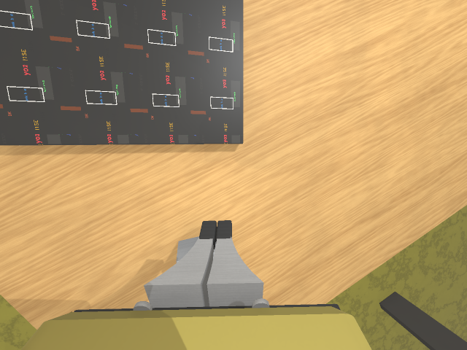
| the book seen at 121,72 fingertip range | 16 cm |
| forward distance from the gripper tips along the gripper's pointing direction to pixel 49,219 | 6 cm |
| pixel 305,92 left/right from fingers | Right: 10 cm |
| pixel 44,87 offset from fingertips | Left: 14 cm, then up: 7 cm, then forward: 8 cm |
